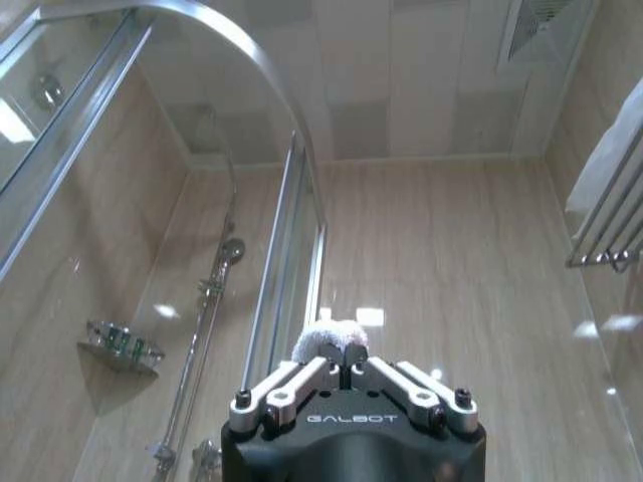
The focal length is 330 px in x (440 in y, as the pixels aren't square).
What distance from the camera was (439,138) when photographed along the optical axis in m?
1.640

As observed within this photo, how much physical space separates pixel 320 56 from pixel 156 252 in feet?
3.535

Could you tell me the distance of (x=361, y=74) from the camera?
148.8cm

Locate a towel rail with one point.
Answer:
(607,216)

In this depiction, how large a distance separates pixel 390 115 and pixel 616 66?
836 millimetres

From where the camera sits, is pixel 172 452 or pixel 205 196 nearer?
pixel 172 452

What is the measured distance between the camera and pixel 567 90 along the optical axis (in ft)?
4.633

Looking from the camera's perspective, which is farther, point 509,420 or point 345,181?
point 345,181

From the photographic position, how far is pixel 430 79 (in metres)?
1.465

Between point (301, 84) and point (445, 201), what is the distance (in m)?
0.810

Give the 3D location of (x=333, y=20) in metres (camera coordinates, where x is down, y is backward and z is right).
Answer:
(-0.708, -1.359, 0.035)

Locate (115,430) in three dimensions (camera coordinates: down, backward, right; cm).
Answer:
(53.9, -126.6, -82.0)

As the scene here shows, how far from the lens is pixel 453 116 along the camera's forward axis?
5.140 ft

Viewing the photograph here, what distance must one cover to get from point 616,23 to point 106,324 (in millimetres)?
2077

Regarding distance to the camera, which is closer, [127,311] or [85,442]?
[85,442]

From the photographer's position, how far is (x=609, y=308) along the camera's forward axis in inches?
44.95

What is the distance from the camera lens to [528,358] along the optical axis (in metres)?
1.189

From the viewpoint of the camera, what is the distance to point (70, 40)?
116.3cm
